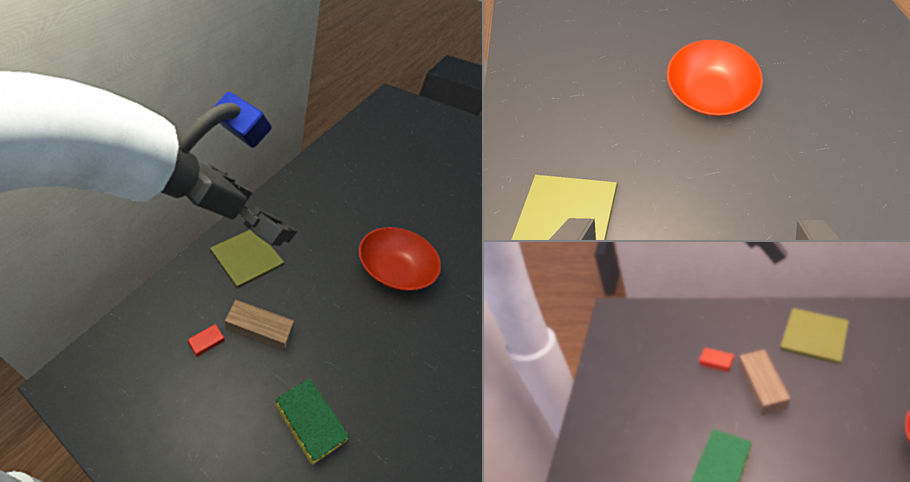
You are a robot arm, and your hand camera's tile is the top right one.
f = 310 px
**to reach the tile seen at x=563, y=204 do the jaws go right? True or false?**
False

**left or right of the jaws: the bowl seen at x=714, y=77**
Right

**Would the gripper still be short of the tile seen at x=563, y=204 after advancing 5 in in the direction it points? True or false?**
True

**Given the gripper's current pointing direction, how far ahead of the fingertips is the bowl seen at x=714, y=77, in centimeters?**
43.3 cm

